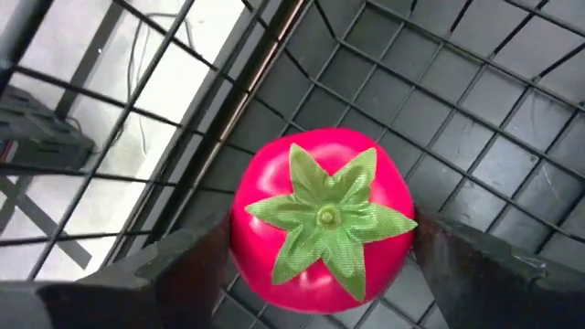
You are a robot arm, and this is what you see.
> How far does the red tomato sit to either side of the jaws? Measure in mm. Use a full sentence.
Compared with the fingertips, the red tomato sits off to the side by 5 mm left.
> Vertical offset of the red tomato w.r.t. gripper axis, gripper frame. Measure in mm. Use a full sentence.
The vertical component of the red tomato's offset from the gripper axis, in the wrist image, is 13 mm down.
